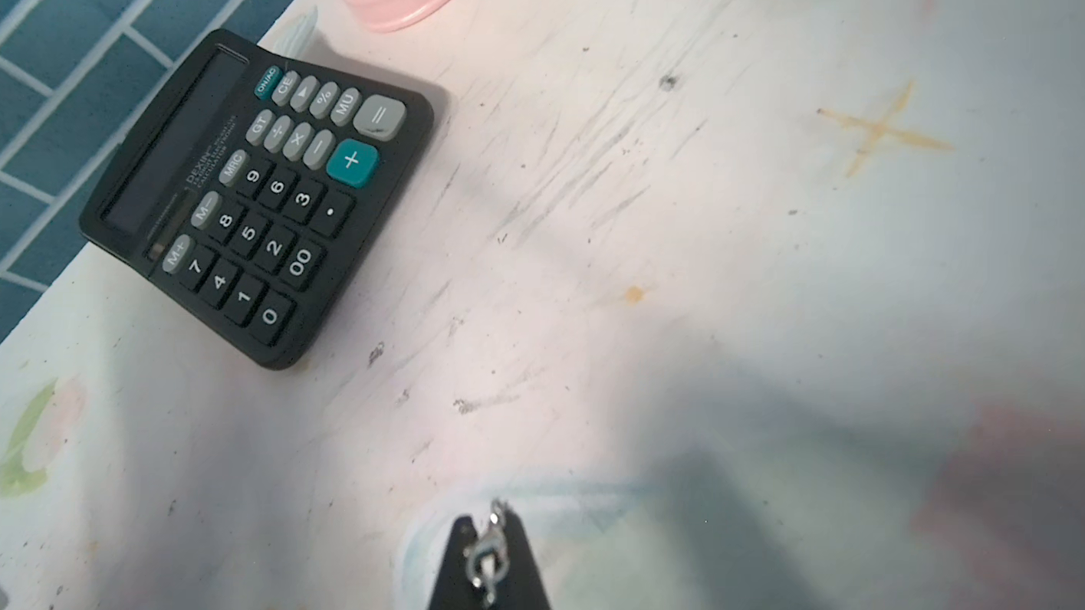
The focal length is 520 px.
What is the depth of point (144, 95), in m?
0.370
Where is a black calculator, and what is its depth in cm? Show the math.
Location: (265, 159)
Opposite edges: (180, 303), (321, 66)
Span in pixels = √((321 − 180)² + (303 − 66)²) = 276 px
Real span ≈ 11.6 cm
Distance = focal length × real span ÷ span in pixels = 520 × 11.6 ÷ 276 = 21.9 cm
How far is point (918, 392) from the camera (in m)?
0.113
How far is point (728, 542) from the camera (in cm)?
11.7
